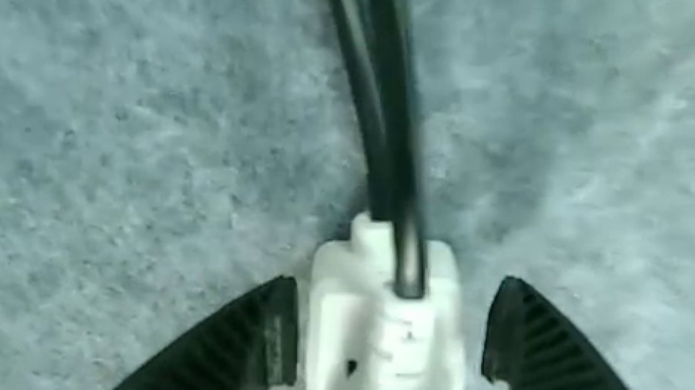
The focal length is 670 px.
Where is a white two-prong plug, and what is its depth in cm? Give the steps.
Position in the image: (383, 352)
Edges: (306, 354), (464, 354)
Size in the image = 464 - 306 = 158 px
True size ≈ 2.8 cm
Distance = focal length * true size / size in the image = 670 * 2.8 / 158 = 11.9 cm
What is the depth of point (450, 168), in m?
0.120
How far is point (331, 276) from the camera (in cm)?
11.8
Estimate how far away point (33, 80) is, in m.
0.115
